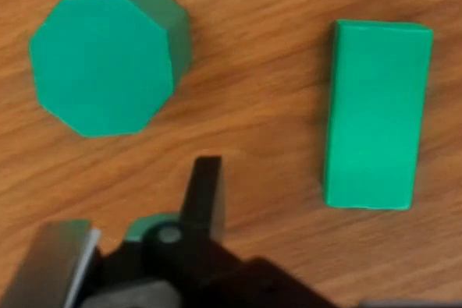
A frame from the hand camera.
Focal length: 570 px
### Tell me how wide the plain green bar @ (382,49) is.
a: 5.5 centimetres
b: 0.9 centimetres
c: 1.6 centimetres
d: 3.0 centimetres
d: 3.0 centimetres

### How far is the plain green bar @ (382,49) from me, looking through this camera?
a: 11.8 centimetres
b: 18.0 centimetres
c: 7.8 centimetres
b: 18.0 centimetres

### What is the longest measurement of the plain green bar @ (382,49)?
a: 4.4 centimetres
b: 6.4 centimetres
b: 6.4 centimetres

